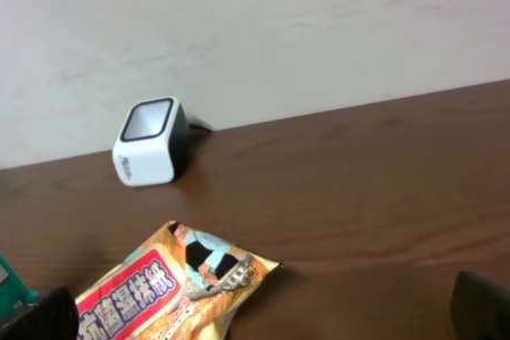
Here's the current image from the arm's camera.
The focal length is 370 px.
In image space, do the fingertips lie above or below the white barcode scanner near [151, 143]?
Below.
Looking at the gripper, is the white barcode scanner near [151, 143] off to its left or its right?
Left.
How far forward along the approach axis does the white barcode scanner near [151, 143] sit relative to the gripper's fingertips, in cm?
39.8 centimeters.
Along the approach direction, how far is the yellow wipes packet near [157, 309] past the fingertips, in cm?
12.8 centimeters.
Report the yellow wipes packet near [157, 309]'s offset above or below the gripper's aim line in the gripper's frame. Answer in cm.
12.4 centimeters down.
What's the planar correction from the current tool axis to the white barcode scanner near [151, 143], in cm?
14.3 centimeters to the left and 9.3 centimeters down.
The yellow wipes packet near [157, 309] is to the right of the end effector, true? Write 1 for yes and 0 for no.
0
